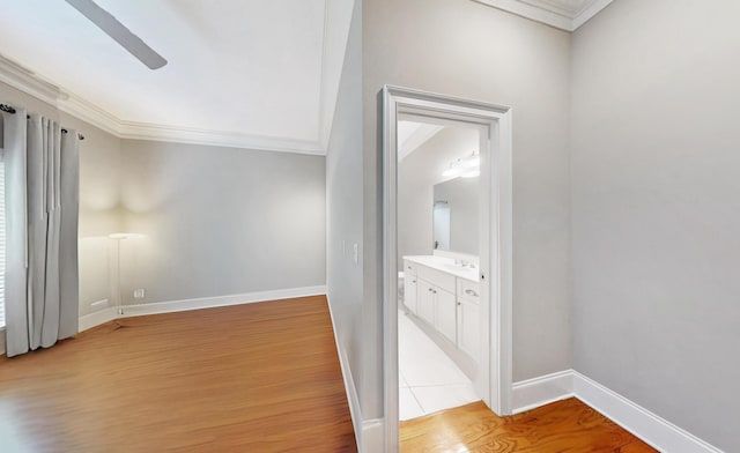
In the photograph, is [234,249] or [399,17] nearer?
[399,17]

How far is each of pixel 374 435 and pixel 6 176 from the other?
398cm

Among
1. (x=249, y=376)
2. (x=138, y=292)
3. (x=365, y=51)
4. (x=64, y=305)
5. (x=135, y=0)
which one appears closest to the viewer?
(x=365, y=51)

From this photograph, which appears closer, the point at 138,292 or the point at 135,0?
the point at 135,0

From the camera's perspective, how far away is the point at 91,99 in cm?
268

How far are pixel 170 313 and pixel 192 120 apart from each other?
282cm

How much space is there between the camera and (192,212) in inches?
137

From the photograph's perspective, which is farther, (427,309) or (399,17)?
(427,309)

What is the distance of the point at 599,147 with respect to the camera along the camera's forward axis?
4.87 feet

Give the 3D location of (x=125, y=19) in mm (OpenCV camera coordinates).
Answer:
(-1761, -1494, 1604)

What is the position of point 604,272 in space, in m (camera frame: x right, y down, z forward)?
(1.55, 0.30, 1.47)

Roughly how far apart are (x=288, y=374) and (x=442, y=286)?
167cm

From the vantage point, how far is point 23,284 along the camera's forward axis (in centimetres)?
221

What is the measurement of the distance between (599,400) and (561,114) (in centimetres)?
198

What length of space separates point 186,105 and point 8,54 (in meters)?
1.23

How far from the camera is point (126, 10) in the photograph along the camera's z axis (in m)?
1.54

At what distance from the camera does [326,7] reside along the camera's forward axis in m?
1.55

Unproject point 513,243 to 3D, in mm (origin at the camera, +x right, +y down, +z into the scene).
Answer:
(958, 112, 1482)

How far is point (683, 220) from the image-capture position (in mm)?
1158

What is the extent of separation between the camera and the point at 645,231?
1.29 m

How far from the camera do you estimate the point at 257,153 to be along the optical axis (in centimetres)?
379

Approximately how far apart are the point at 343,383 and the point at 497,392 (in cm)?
115

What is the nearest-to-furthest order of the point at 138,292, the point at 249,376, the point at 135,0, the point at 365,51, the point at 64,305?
the point at 365,51 → the point at 135,0 → the point at 249,376 → the point at 64,305 → the point at 138,292
